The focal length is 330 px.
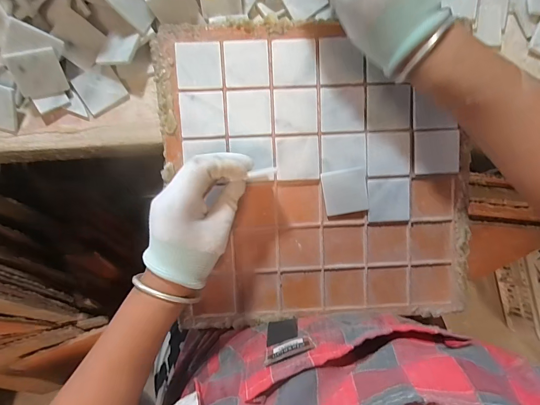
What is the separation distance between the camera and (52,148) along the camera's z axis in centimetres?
39.3

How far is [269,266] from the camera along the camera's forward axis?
37.8cm

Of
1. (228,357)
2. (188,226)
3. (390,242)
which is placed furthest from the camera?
(390,242)

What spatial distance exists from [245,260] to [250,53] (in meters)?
0.23

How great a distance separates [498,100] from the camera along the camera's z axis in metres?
0.26

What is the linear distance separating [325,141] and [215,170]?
142 millimetres

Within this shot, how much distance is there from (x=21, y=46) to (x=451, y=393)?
474mm

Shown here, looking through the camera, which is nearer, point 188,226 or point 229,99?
point 188,226

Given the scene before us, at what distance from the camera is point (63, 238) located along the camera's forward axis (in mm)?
716

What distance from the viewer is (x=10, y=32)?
0.34 metres

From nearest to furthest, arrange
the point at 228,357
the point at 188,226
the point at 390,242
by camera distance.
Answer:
1. the point at 188,226
2. the point at 228,357
3. the point at 390,242

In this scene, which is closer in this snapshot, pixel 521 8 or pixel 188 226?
pixel 188 226

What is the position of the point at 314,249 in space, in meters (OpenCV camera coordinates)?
(0.051, 0.054, 0.378)

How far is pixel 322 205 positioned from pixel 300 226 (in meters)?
0.04

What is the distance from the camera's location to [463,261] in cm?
38.0

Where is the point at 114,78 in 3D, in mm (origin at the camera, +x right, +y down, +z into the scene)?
(-186, -149, 391)

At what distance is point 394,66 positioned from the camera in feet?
0.98

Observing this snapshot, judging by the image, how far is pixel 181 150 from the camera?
36.2 cm

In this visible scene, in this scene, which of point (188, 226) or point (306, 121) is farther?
point (306, 121)

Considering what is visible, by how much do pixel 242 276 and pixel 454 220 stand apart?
25.6cm

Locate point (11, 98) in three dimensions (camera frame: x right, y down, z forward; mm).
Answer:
(-293, -117, 368)

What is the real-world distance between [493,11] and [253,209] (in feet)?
1.26

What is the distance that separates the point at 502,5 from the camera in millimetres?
404
